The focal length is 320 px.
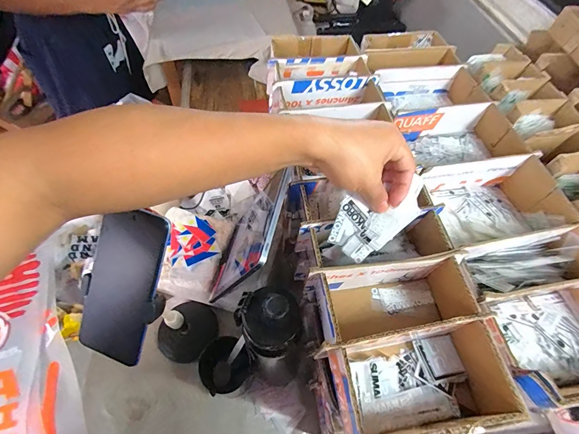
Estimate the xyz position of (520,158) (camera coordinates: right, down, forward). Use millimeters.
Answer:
(327, -83, 449)

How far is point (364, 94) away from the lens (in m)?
0.552

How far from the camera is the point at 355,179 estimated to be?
0.959 ft

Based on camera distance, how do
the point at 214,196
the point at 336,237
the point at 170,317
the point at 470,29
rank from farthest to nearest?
the point at 470,29 > the point at 214,196 > the point at 170,317 > the point at 336,237

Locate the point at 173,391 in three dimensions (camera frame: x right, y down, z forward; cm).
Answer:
(-20.1, 30.2, 54.9)

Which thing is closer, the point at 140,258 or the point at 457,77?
the point at 140,258

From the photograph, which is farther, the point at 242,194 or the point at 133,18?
the point at 133,18

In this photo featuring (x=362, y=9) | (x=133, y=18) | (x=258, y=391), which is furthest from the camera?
(x=133, y=18)

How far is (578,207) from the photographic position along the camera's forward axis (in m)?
0.409

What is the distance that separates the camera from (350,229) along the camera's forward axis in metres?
0.355

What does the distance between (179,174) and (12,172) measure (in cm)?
10.4

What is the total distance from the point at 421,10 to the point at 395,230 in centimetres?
122.5

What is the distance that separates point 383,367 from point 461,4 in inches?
40.08

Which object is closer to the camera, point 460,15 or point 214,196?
point 214,196

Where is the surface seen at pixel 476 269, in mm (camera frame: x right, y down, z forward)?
(240, 68, 408)

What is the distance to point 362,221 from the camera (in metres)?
0.351

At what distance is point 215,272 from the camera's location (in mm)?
555

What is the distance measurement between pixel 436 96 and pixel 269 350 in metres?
0.544

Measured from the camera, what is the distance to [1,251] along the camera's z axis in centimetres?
20.0

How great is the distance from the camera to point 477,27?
2.784 ft

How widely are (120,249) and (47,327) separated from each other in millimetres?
329

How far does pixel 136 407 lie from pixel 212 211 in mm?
403

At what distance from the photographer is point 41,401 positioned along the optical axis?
1.575 ft
